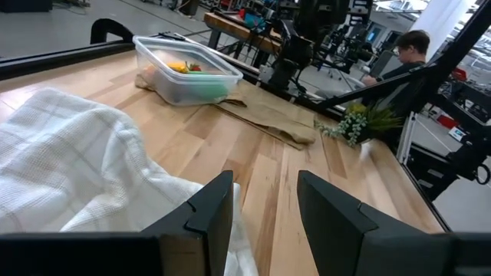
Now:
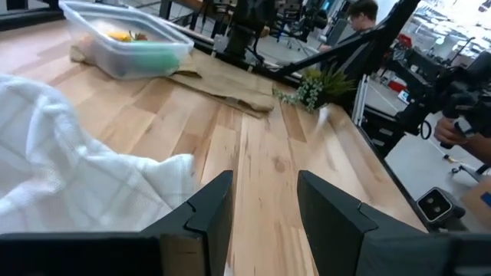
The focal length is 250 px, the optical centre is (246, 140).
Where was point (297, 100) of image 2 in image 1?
[338, 134]
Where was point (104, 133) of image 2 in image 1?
[159, 155]
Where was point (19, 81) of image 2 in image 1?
[102, 108]
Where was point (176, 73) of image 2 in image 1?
[224, 101]
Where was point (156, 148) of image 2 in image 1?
[203, 173]
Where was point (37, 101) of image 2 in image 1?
[114, 126]
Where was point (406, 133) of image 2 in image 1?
[459, 177]
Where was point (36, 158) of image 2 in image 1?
[108, 175]
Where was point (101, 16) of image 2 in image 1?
[164, 48]
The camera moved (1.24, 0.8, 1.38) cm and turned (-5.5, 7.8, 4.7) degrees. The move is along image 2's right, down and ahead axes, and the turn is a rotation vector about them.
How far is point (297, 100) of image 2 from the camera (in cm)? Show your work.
In image 1: (338, 134)
Lens distortion: small
Corrected for the turn = (338, 134) rotated by (5.5, -7.8, -4.7) degrees = (300, 105)
Parallax in y = 105 - 100 = 5 px, too small to triangulate
Depth ≈ 62.0 cm
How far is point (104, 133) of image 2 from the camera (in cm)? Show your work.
In image 1: (159, 155)
Lens distortion: small
Corrected for the turn = (159, 155) rotated by (5.5, -7.8, -4.7) degrees = (120, 140)
Parallax in x = 120 - 104 = 16 px
Pixels from centre = 120 - 246 = -126 px
Depth = (focal length * move right - pixels from centre * move ahead) / parallax = (250 * 1.24 - (-126) * 1.38) / 16 = (310 - (-173.88)) / 16 = 483.88 / 16 = 30.2 cm
